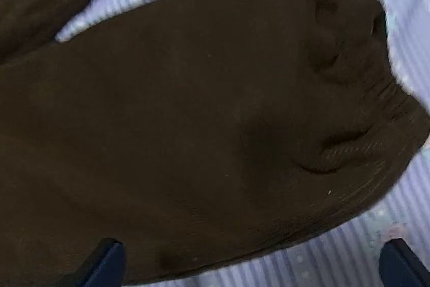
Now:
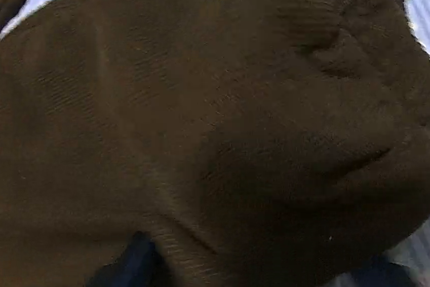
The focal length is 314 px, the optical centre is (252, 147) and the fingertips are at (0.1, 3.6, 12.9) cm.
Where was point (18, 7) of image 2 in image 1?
[82, 7]
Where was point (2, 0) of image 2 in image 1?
out of view
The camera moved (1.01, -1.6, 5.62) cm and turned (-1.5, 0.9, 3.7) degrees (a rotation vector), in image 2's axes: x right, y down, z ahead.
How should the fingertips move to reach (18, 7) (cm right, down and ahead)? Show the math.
In image 1: (82, 7)
Lens distortion: too large to triangulate
Depth by eye ≈ 15.5 cm
Right of the camera ≈ -16.1 cm
Down from the camera ≈ -9.6 cm
Offset = (right, down, depth) - fingertips = (-16.1, -9.6, 15.5) - (0.1, 3.6, 12.9) = (-16.2, -13.2, 2.6) cm
Between the fingers? no
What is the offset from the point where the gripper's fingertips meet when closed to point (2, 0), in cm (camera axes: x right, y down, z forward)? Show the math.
In image 1: out of view, so can't triangulate
Depth by eye ≈ 14.8 cm
Right of the camera ≈ -17.5 cm
Down from the camera ≈ -10.2 cm
Offset = (right, down, depth) - fingertips = (-17.5, -10.2, 14.8) - (0.1, 3.6, 12.9) = (-17.6, -13.8, 1.9) cm
Between the fingers? no
